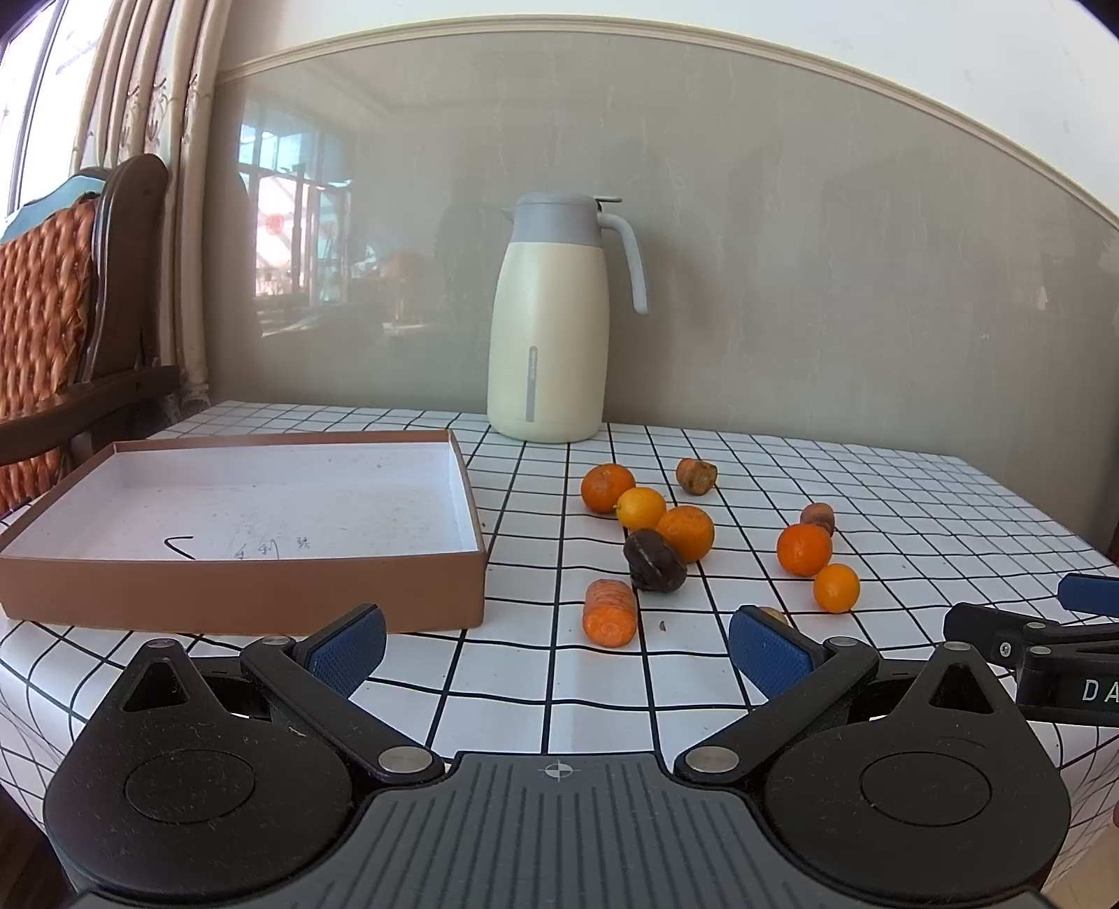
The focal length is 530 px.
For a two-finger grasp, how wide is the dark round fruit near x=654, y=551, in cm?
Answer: 3.0 centimeters
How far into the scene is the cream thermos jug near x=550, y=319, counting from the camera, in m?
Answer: 0.518 meters
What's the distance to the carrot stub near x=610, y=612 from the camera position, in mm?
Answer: 255 millimeters
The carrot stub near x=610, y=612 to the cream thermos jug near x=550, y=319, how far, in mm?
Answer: 353 millimeters
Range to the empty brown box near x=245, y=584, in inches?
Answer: 8.7 inches
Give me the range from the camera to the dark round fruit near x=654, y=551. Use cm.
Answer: 29.8 centimeters
